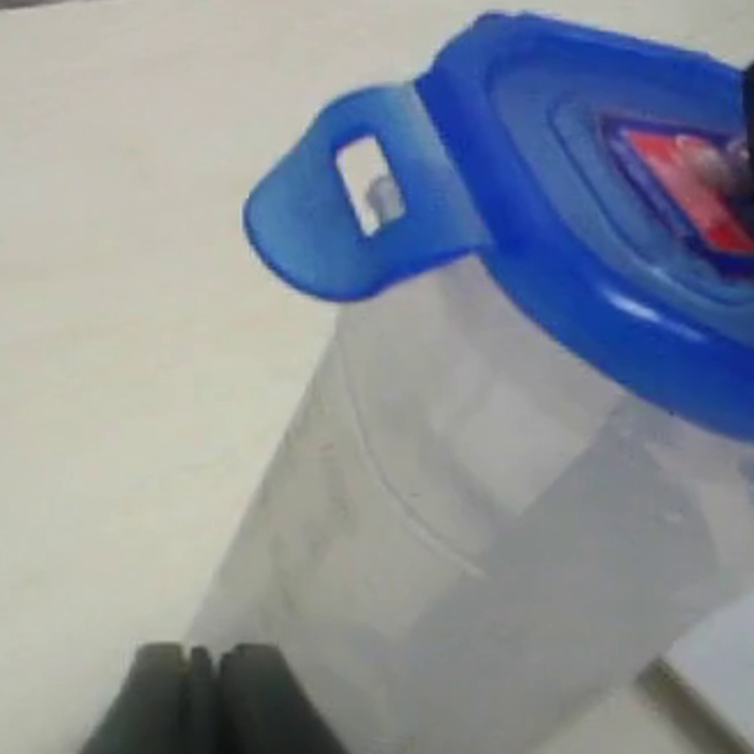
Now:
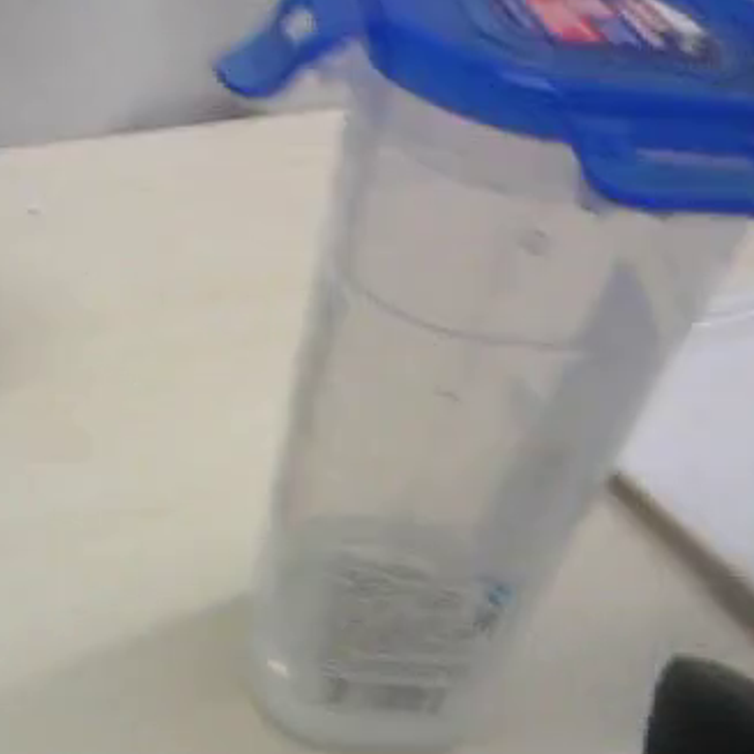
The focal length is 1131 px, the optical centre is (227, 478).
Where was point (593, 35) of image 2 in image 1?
[747, 238]
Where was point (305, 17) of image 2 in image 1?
[386, 196]
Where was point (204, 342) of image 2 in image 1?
[31, 338]
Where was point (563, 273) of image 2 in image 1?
[687, 535]
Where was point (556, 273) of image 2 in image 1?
[679, 535]
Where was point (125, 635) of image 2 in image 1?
out of view
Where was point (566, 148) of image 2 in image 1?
[753, 433]
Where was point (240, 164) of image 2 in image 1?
[33, 75]
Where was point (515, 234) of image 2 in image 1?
[646, 499]
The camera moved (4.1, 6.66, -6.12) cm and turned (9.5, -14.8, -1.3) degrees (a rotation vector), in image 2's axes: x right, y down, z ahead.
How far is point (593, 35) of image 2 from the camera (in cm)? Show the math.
Same point in image 1: (747, 238)
Lens distortion: small
Corrected for the turn = (747, 238) rotated by (-9.5, 14.8, 1.3) degrees = (1145, 423)
Disparity in x = 1145 - 593 = 552 px
Pixels from centre = 1145 - 227 = 918 px
Depth = (focal length · move right - pixels from centre · move ahead) / disparity = (1131 · 4.1 - 918 · (-6.12)) / 552 = (4637.1 - (-5618.16)) / 552 = 10255.26 / 552 = 18.6 cm
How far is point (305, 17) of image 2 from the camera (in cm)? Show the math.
Same point in image 1: (386, 196)
Lens distortion: small
Corrected for the turn = (386, 196) rotated by (-9.5, 14.8, 1.3) degrees = (699, 384)
Disparity in x = 699 - 305 = 394 px
Pixels from centre = 699 - 227 = 472 px
Depth = (focal length · move right - pixels from centre · move ahead) / disparity = (1131 · 4.1 - 472 · (-6.12)) / 394 = (4637.1 - (-2888.64)) / 394 = 7525.74 / 394 = 19.1 cm
